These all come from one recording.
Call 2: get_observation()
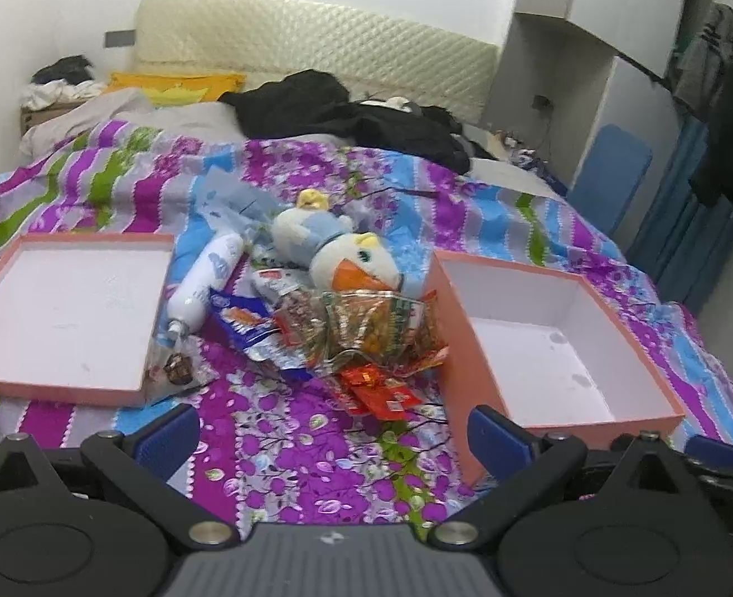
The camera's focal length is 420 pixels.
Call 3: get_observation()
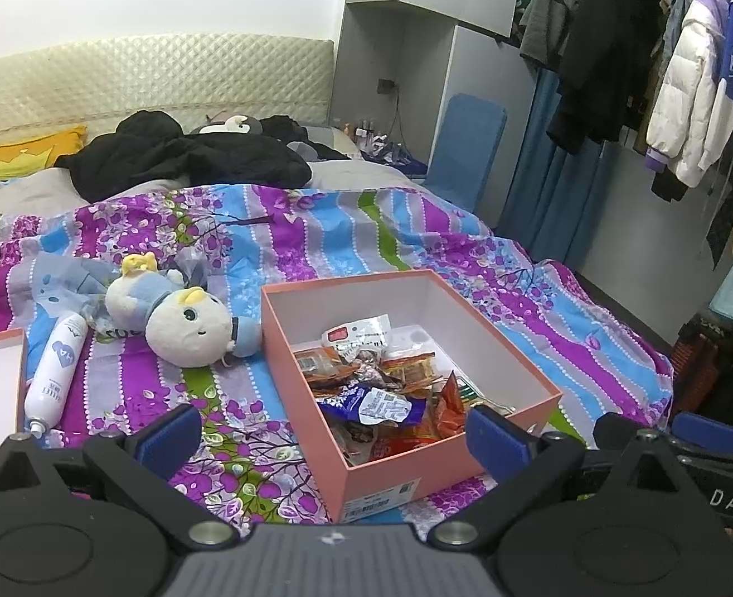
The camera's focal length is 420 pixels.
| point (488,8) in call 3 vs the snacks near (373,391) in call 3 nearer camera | The snacks near (373,391) in call 3 |
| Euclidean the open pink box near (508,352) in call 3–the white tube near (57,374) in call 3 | 0.658 m |
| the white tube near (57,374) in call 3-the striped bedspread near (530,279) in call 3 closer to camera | The white tube |
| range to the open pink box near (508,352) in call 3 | 0.587 m |
